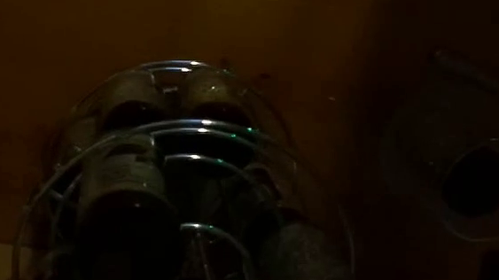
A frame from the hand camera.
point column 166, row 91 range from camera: 44.0 cm.
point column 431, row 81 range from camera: 51.4 cm.
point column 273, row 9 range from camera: 47.5 cm.
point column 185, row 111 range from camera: 39.1 cm.
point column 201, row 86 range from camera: 42.2 cm.
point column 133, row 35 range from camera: 46.6 cm.
